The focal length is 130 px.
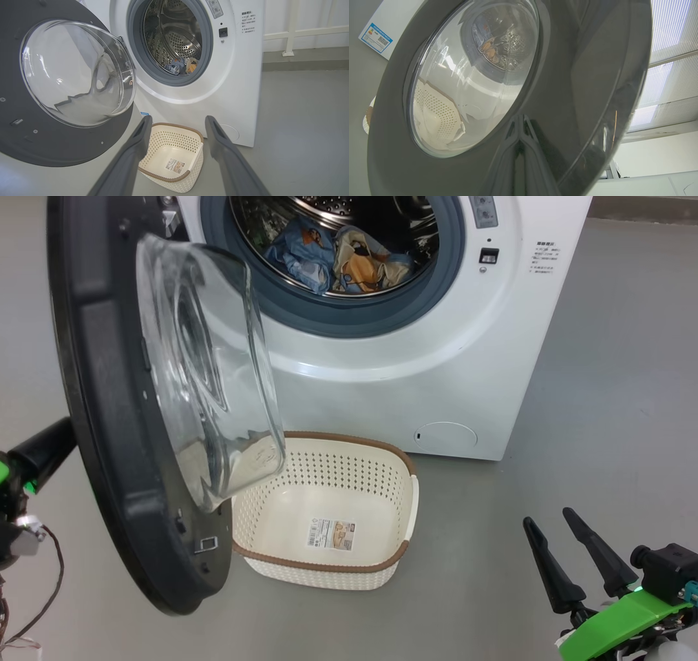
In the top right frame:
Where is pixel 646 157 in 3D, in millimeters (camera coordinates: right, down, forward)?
(1585, 811, 1615)

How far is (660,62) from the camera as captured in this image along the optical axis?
4.041ft

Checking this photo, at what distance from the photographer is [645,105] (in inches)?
62.45

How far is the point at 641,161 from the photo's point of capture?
5.295 feet

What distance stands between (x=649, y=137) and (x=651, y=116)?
0.317 meters

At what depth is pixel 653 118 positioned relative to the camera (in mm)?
1708

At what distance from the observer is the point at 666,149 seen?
1578mm

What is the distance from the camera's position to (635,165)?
160.8 cm

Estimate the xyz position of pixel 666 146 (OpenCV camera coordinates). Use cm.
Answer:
(185.1, 67.9, 159.9)

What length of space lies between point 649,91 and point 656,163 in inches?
36.36

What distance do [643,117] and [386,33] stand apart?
248.6cm

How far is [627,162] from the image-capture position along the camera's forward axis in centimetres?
167.2

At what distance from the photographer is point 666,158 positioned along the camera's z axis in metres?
1.518

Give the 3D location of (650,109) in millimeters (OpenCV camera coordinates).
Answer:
(1610, 190, 1611)

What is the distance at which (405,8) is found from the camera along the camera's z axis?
0.311 metres

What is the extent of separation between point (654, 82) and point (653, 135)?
0.891 metres
